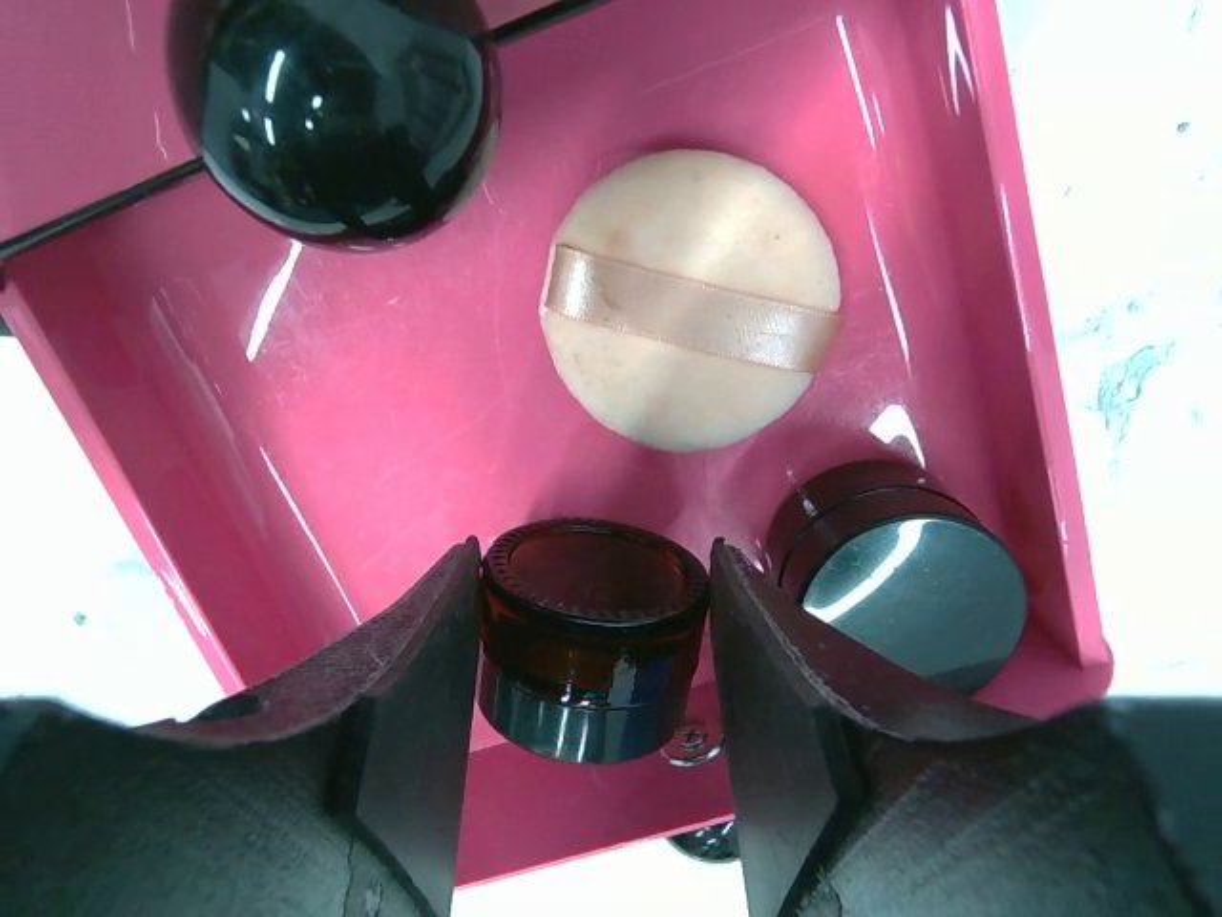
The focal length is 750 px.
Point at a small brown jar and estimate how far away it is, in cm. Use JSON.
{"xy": [589, 640], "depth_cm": 12.5}
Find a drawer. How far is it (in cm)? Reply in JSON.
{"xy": [382, 421], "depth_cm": 16.7}
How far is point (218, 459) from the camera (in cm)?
16.2
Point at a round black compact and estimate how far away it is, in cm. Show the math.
Pixel: (337, 106)
Edge pixels: (186, 125), (495, 125)
Span in pixels = 495 - 186 = 309 px
Physical span ≈ 2.8 cm
Distance from the camera = focal length · physical span / span in pixels = 750 · 2.8 / 309 = 6.8 cm
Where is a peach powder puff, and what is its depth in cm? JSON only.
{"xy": [692, 297], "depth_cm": 14.5}
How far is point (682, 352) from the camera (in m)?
0.15
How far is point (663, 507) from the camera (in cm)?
17.4
